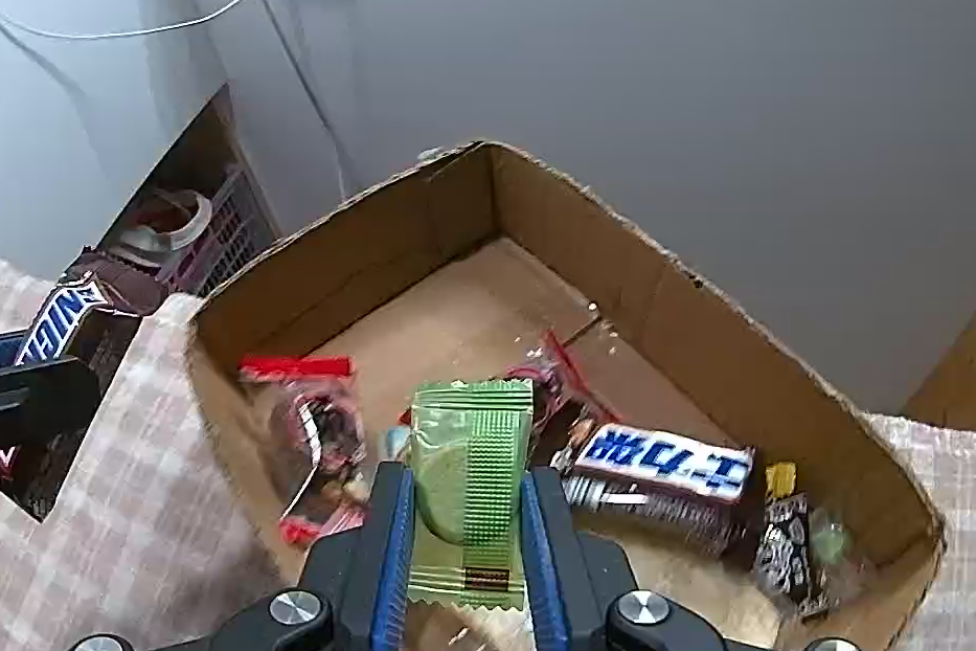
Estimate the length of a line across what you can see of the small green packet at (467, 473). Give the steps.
Physical size ~ 4.5 cm
Edge pixels: (462, 603), (472, 383)
Size in pixels = sqrt((472 - 462)**2 + (603 - 383)**2) = 220 px
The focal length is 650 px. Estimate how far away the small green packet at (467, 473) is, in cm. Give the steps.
Distance = focal length * physical size / size in pixels = 650 * 4.5 / 220 = 13.3 cm
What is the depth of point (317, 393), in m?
0.247
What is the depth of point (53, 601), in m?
0.246
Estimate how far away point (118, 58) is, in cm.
55.0
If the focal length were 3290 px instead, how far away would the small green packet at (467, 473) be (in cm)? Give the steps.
Distance = focal length * physical size / size in pixels = 3290 * 4.5 / 220 = 67.3 cm
